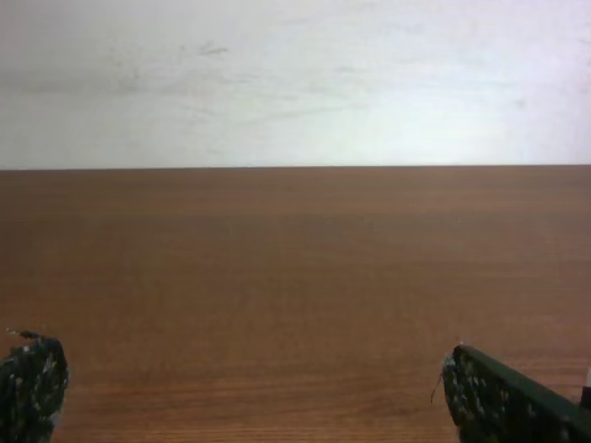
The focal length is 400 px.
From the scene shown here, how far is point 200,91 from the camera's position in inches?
22.02

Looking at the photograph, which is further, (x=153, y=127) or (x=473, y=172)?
(x=473, y=172)

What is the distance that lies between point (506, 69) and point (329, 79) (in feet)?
0.830

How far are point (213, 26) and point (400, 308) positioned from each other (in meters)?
0.422

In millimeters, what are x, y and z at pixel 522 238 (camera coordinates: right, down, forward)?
(258, 19, 474)

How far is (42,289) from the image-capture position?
0.354 m

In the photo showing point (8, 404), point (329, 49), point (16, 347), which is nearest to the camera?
point (8, 404)

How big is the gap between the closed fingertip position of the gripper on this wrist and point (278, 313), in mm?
257

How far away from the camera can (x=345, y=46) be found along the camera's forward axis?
1.808 feet

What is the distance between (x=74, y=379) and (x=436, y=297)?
0.310 meters

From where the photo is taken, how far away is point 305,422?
0.262m

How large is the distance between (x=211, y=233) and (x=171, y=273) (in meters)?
0.081

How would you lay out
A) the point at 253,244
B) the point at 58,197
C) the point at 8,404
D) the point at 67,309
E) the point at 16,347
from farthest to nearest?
the point at 58,197, the point at 253,244, the point at 67,309, the point at 16,347, the point at 8,404

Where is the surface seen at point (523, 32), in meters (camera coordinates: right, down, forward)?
(0.310, -0.258, 0.566)

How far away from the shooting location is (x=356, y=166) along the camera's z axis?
0.634m

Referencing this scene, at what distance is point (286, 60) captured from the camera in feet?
1.810

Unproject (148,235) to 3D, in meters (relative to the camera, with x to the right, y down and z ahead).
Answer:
(-0.167, 0.016, 0.440)

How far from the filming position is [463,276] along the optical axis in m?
0.407

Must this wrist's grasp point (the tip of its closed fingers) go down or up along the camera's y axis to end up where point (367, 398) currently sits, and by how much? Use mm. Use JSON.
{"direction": "down", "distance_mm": 89}

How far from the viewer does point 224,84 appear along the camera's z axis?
0.558m

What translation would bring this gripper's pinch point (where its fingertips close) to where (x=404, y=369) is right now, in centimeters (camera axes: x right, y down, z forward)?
(8.9, 7.7, 21.0)

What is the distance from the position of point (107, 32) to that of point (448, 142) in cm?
51.6

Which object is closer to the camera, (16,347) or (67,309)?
(16,347)

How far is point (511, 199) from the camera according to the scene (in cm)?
55.7

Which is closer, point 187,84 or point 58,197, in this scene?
point 58,197

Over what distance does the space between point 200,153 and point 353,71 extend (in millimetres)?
253

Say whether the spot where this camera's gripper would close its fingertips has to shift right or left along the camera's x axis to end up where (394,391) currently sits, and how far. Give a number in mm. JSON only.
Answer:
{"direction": "right", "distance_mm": 78}
